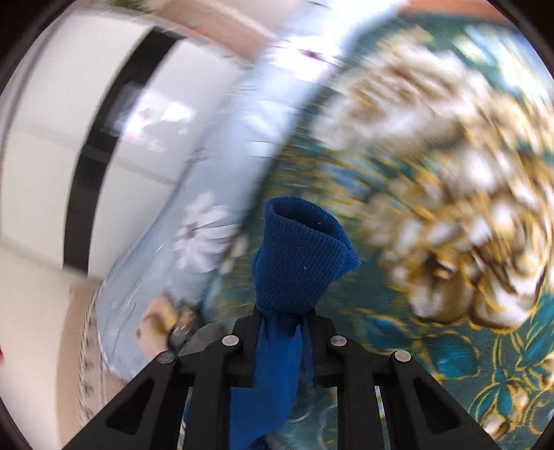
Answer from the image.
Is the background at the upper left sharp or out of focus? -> Out of focus
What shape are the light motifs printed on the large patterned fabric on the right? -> Flower-shaped, with petals
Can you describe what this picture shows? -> Black gripper fingers hold a bunched piece of dark blue cloth above a teal fabric printed with cream and gold flowers, with a pale blue floral fabric and blurry white and black areas to the left.
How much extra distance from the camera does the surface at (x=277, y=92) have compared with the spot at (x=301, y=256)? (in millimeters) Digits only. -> 248
